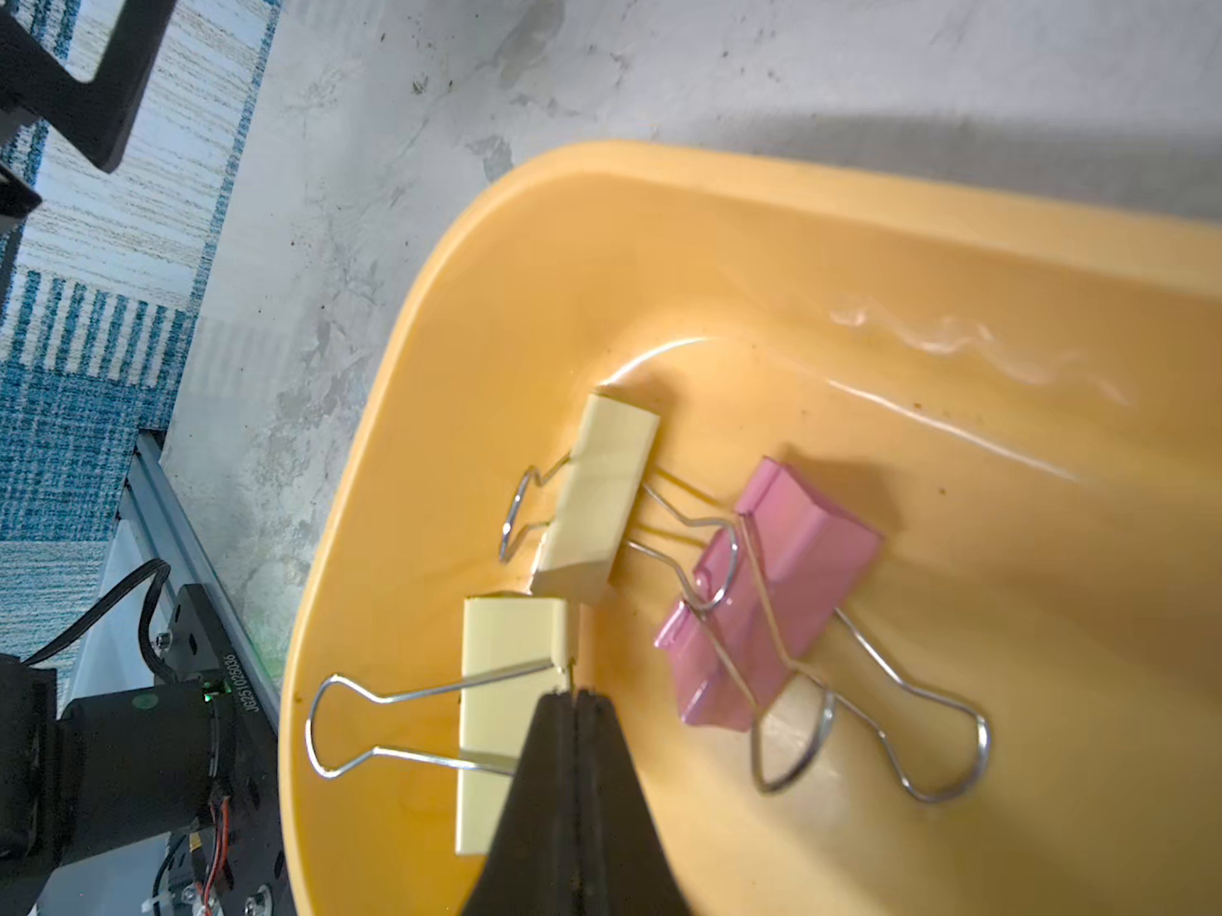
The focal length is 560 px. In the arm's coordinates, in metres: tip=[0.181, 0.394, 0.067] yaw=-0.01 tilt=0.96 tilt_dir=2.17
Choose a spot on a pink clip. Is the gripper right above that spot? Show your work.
Pink clip: pixel (818, 548)
Going straight down, the gripper lands at: (682, 699)
Gap right in the picture ≈ 0.032 m
Gap up in the picture ≈ 0.029 m
Picture right, in the arm's axes = (cos(yaw), sin(yaw)) = (cos(-0.01), sin(-0.01)) = (1.000, -0.010)
Picture up, in the arm's axes = (-sin(yaw), cos(yaw)) = (0.010, 1.000)
Move = gap right * picture right + gap up * picture up = 0.032 * (1.000, -0.010) + 0.029 * (0.010, 1.000) = (0.032, 0.029) m
Target = tip + move = (0.181, 0.394) + (0.032, 0.029) = (0.213, 0.423) m
Length of the move = sqrt(0.032^2 + 0.029^2) = 0.043 m
Lined up (within 0.02 m)? 0.043 >= 0.02, so no
